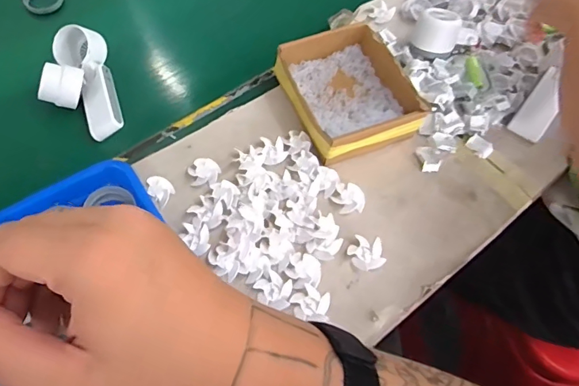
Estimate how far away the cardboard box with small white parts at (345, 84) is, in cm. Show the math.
Edge pixels: (320, 33), (381, 146)
True span ≈ 17.1 cm
Span in the image = sqrt((381 - 320)^2 + (146 - 33)^2) = 128 px
Focal length ≈ 450 px
Distance = focal length * true span / span in the image = 450 * 17.1 / 128 = 60.1 cm
